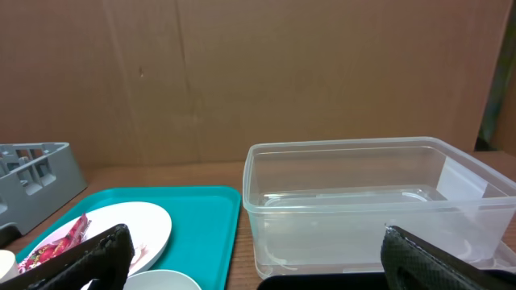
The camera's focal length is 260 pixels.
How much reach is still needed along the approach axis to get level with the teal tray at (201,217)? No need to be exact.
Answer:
About 0.28 meters along the axis.
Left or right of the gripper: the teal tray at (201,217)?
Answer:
Easy: left.
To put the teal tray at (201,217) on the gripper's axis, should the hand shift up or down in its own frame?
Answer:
It's down.
